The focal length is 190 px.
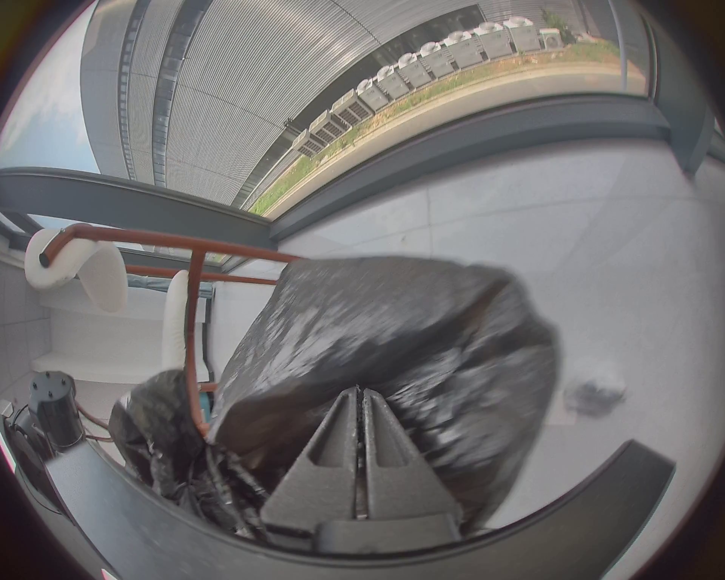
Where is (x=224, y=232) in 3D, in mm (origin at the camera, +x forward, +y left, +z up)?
(701, 578, 247)

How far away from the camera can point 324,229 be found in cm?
64.2

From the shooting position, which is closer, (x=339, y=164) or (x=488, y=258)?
(x=488, y=258)

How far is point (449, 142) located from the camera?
32.5cm

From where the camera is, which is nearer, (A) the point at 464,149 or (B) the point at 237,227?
(A) the point at 464,149

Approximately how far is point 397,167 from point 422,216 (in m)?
0.134

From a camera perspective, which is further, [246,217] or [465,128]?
[246,217]

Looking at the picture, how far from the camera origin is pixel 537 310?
0.258m

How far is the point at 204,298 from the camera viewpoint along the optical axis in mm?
2027

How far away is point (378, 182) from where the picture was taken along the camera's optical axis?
0.456m

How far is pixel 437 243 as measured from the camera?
15.30 inches

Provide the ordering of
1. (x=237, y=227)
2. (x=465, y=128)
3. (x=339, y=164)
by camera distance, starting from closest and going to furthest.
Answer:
(x=465, y=128)
(x=339, y=164)
(x=237, y=227)

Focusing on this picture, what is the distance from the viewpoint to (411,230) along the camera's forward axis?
1.413 ft

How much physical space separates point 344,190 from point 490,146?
38.5 cm

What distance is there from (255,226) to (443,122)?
0.808 m

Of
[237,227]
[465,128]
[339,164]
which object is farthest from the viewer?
[237,227]

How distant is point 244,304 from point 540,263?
53.69 inches

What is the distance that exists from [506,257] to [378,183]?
0.345 m

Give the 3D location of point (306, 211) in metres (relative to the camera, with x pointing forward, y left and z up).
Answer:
(0.642, 0.193, 0.279)

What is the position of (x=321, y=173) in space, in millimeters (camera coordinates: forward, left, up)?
(533, 123, 356)

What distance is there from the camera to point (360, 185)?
485mm

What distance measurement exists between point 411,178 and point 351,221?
0.696ft

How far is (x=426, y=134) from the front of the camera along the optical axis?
1.180ft
